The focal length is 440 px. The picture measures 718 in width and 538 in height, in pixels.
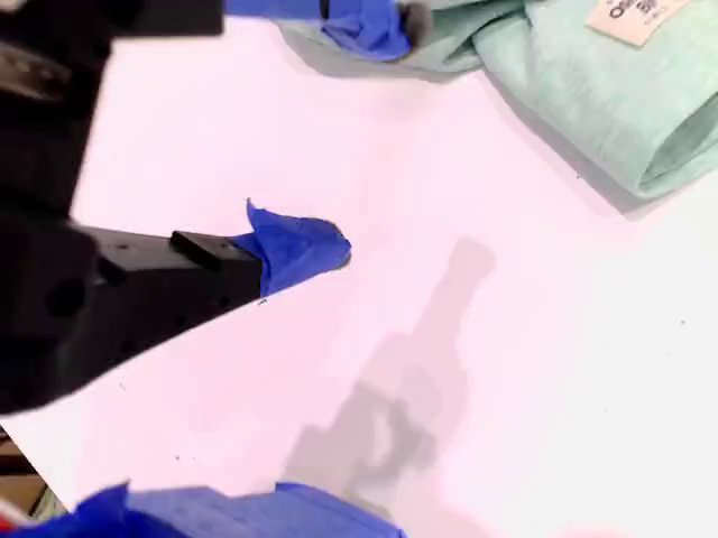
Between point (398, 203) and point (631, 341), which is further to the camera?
point (398, 203)

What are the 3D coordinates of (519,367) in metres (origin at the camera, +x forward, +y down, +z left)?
(0.136, 0.028, -0.048)

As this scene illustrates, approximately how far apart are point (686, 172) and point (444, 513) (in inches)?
4.88

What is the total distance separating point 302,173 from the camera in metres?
0.213

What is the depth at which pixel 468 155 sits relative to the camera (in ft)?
0.549

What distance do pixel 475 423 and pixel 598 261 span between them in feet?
0.205

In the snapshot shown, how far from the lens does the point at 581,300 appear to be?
131 mm

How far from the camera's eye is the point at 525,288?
0.462 feet

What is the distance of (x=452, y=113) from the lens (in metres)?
0.177

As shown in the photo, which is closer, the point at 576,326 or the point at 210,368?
the point at 576,326

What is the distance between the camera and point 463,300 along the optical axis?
0.496ft

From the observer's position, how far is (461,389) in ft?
0.474

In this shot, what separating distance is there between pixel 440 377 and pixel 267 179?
13.5 centimetres

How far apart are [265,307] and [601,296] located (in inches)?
5.25

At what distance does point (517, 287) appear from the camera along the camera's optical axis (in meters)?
0.142

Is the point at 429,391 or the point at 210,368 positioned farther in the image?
the point at 210,368

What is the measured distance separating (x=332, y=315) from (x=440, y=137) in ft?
0.274

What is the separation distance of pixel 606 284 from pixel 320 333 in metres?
0.103

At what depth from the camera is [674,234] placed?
0.404 ft

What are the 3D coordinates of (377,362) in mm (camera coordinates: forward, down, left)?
(162, 32, -5)

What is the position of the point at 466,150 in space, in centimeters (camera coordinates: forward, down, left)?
(16.8, -4.8, -3.9)
